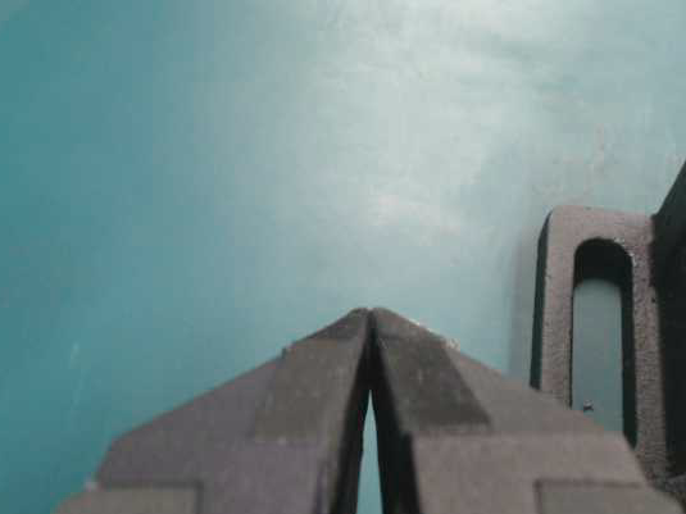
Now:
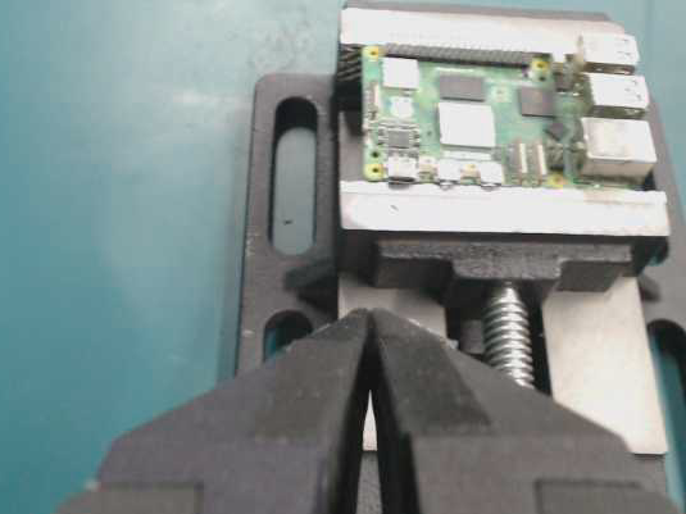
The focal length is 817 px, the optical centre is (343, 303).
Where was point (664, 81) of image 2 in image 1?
out of view
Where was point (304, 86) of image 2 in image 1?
[611, 226]
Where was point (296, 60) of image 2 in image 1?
[592, 192]
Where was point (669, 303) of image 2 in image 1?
out of view
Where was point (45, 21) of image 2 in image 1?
[281, 115]
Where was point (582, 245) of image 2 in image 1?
out of view
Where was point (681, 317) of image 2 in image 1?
out of view
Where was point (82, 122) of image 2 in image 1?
[316, 241]
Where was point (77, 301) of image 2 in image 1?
hidden
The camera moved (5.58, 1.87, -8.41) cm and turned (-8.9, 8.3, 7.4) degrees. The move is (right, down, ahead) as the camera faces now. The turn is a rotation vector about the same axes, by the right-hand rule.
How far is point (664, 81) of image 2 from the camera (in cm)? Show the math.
In image 1: out of view, so can't triangulate
Depth by eye ≈ 36.2 cm
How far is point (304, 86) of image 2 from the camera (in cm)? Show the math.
In image 1: (611, 226)
Lens distortion: small
With the camera's turn undone = (611, 226) rotated by (8.9, -8.3, -7.4) degrees = (471, 74)
Parallax in x = 471 - 304 = 167 px
Pixels from centre = 471 - 343 = 128 px
Depth = (focal length · move right - pixels from centre · move ahead) / parallax = (817 · 5.58 - 128 · (-8.41)) / 167 = (4558.86 - (-1076.48)) / 167 = 5635.34 / 167 = 33.7 cm
